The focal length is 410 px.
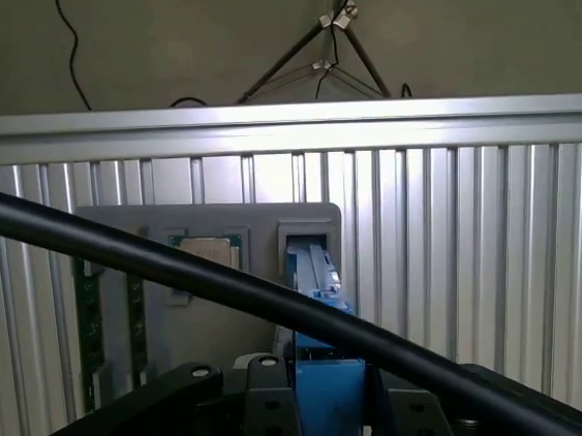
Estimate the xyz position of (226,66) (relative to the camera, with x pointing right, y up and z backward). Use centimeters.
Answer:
(-17.6, 41.5, -112.1)

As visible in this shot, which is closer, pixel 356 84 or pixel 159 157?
pixel 159 157

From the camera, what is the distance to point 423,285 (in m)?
0.33

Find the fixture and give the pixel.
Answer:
(262, 286)

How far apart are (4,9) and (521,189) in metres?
1.38

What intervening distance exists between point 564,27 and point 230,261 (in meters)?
1.31

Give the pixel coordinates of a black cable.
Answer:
(117, 248)

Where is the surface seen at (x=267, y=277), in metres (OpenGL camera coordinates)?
(-0.018, -0.046, -0.311)

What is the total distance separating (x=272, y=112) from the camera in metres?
0.32

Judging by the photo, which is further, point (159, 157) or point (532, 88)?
point (532, 88)

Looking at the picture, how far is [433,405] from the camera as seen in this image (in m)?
0.09

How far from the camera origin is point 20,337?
327 mm

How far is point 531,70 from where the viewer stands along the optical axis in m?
1.15

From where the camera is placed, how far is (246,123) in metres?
0.32

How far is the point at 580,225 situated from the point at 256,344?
0.908 ft

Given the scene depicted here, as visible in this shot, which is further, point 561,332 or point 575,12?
point 575,12

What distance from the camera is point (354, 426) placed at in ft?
0.37

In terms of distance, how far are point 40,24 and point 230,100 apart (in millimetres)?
566

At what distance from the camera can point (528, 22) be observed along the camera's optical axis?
114.4 cm
